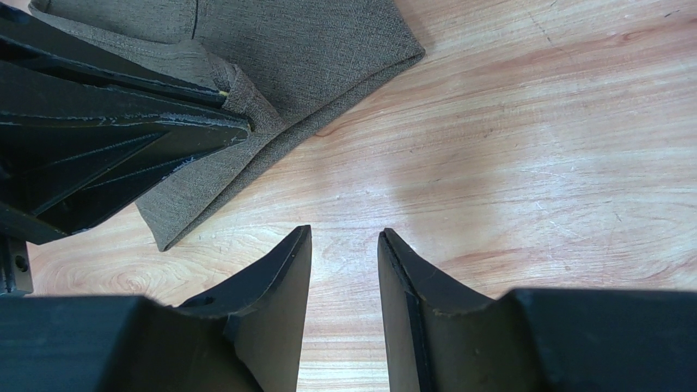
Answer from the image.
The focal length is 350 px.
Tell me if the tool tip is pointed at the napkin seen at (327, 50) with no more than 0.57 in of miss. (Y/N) N
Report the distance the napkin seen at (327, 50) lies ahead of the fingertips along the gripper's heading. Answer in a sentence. Along where the gripper points, the separation between its tips and the napkin seen at (327, 50) is 10.4 cm.
